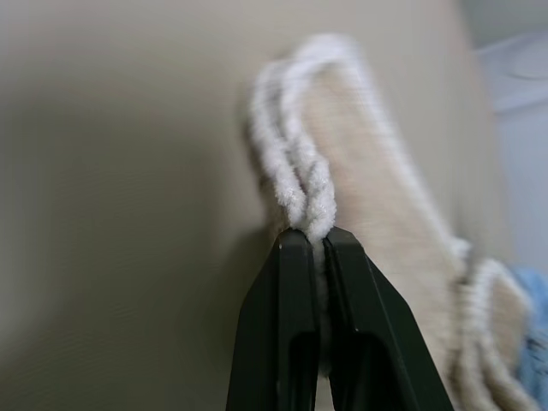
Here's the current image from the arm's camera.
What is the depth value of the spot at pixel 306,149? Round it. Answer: 0.10 m.
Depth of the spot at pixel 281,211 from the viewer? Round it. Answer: 0.09 m.
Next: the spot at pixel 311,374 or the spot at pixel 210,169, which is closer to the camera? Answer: The spot at pixel 311,374.
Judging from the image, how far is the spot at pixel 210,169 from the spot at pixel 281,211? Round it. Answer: 0.02 m.
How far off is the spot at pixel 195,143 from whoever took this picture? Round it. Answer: 0.09 m.
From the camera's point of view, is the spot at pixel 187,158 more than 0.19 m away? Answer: No.
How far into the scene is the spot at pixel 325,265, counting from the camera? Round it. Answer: 0.08 m.
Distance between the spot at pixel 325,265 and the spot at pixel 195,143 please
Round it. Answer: 0.05 m.
